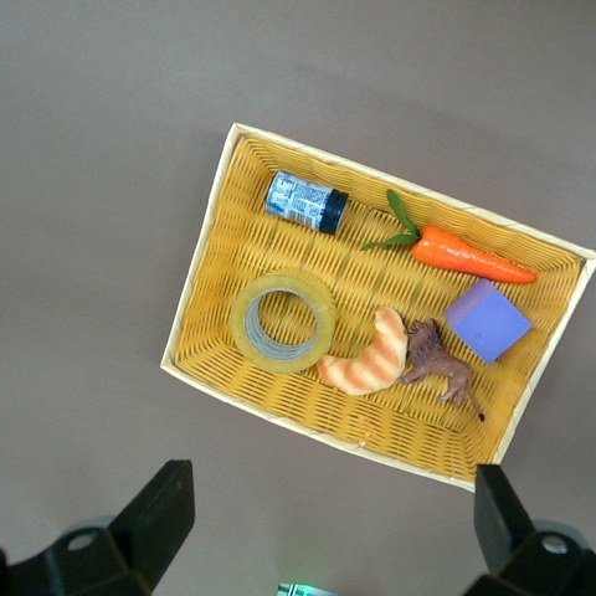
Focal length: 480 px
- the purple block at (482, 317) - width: 7 centimetres
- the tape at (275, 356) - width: 11 centimetres
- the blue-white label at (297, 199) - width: 4 centimetres
